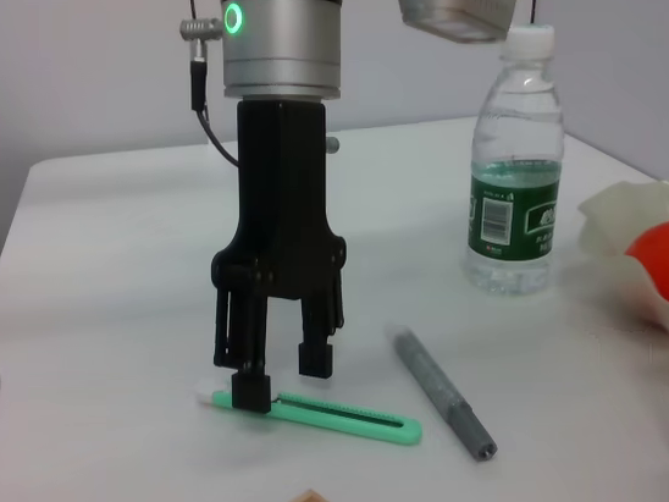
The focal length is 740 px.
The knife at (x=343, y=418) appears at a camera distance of 39.4 centimeters.
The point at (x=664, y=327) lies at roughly 48.0 centimeters from the camera.
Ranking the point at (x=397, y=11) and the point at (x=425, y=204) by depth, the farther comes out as the point at (x=397, y=11).
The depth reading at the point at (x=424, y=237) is 62.1 centimeters.
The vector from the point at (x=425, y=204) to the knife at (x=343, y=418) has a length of 33.4 centimeters.
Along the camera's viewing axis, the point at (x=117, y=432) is 40.1 centimeters out.
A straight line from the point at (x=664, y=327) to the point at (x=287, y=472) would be 27.0 centimeters long.
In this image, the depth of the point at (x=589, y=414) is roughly 40.2 centimeters.
